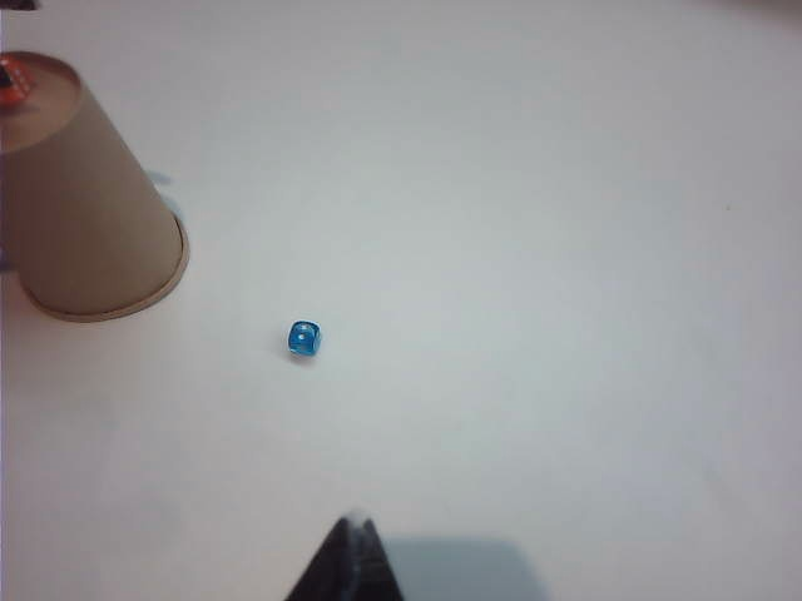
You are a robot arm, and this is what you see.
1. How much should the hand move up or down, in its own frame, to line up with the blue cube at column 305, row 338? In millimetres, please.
down by 63 mm
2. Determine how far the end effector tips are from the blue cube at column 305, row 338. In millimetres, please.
158 mm
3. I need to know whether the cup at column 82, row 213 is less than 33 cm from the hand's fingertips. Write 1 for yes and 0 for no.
1
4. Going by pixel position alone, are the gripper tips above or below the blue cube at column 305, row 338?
below
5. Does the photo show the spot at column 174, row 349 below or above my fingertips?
above
